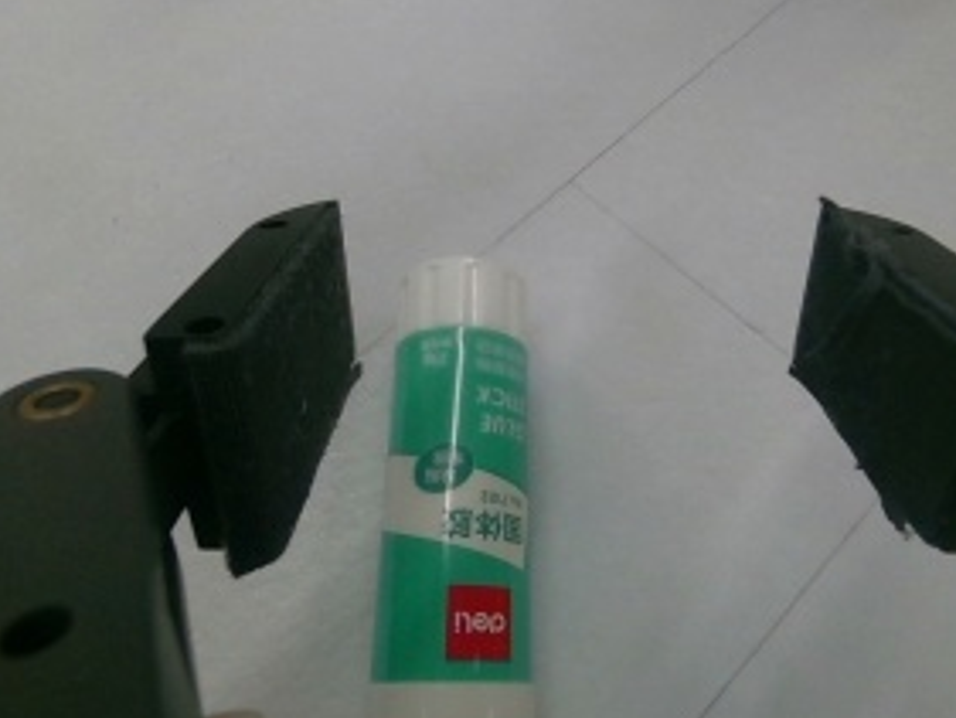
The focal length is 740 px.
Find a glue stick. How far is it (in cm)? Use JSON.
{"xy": [454, 614], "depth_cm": 10.8}
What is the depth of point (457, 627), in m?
0.11
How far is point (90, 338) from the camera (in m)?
0.16
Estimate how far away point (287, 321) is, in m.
0.09
